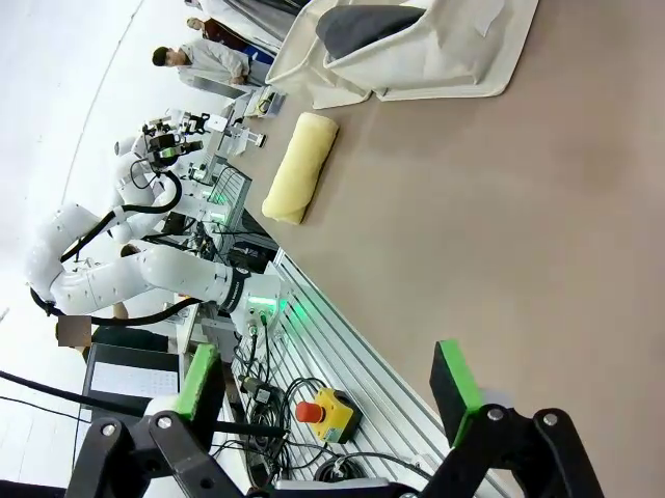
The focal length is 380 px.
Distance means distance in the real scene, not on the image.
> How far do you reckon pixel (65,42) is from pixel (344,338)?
Approximately 541.7 centimeters.
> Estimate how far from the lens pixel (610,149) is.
Around 24.1 centimeters.
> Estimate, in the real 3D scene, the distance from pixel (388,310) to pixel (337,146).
Around 36.7 centimeters, point to point.
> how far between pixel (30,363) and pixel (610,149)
I'd say 377.6 centimeters.
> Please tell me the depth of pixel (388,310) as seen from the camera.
The camera is 43.2 centimeters from pixel (388,310).
